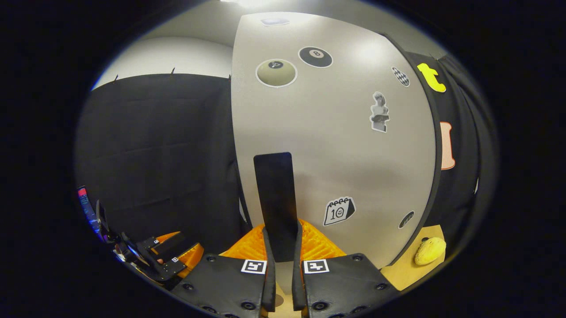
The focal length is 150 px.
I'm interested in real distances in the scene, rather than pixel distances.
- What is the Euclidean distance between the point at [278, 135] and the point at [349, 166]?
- about 0.092 meters
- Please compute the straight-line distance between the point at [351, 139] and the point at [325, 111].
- about 0.048 meters
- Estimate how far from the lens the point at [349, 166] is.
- about 0.154 meters
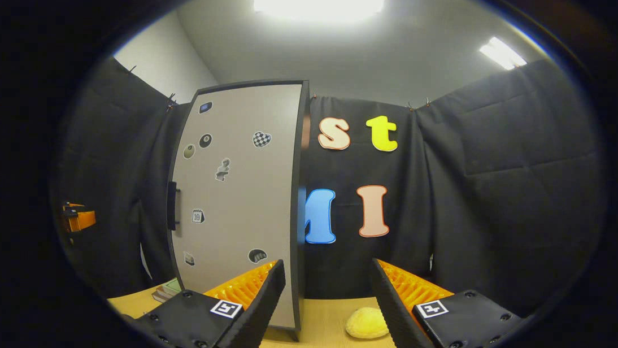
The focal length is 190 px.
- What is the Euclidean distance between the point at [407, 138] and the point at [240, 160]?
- about 1.070 meters
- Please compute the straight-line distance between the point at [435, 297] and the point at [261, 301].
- about 0.104 meters
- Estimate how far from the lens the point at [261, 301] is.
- about 0.079 meters
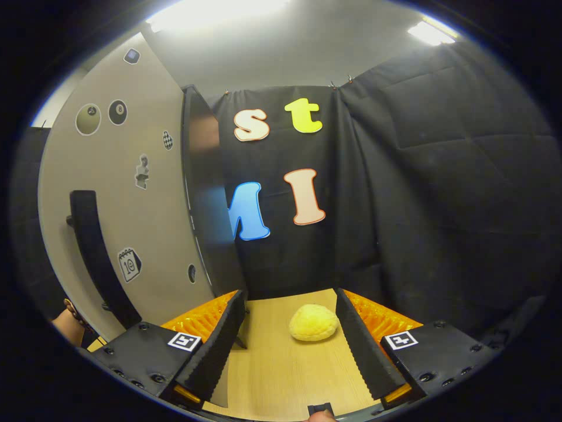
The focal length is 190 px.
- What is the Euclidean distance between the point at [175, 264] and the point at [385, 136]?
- about 0.984 meters
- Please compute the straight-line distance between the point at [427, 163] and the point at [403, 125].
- about 0.240 meters
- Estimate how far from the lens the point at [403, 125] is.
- about 0.631 meters
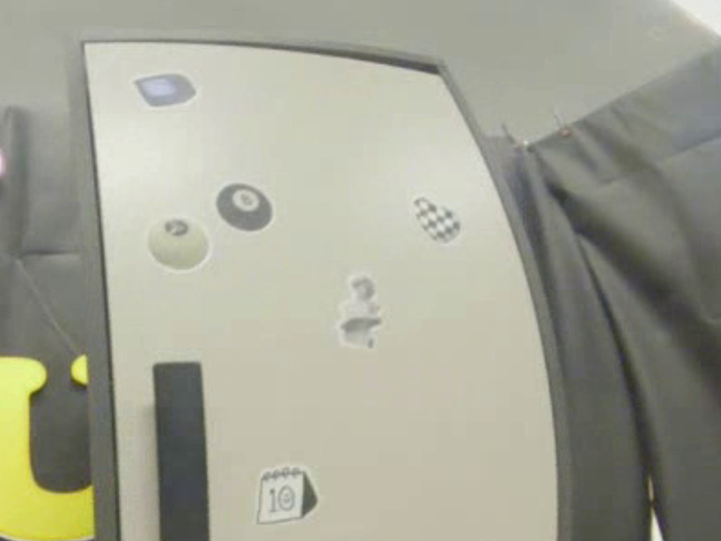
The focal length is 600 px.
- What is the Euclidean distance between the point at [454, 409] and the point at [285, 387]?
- about 0.153 meters
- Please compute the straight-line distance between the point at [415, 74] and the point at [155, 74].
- about 0.299 meters
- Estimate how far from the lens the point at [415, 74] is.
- about 0.658 meters
